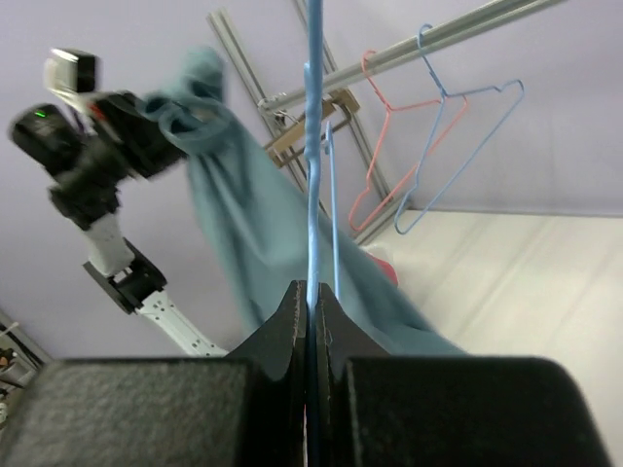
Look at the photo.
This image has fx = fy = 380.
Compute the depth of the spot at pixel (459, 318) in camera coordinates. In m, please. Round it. 0.75
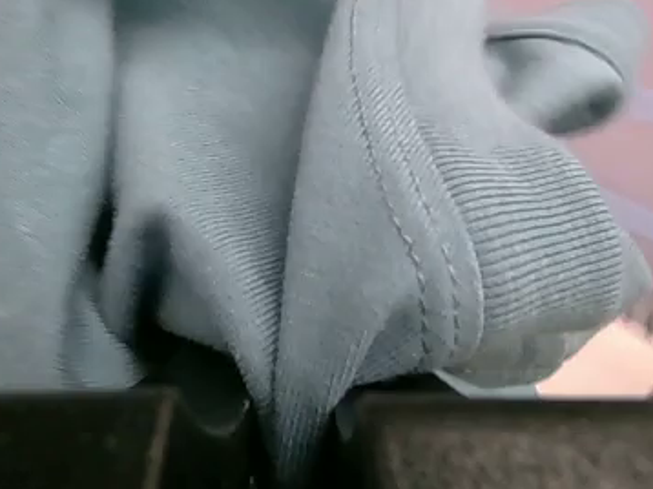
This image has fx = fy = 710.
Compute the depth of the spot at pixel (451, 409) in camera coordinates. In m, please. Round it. 0.04
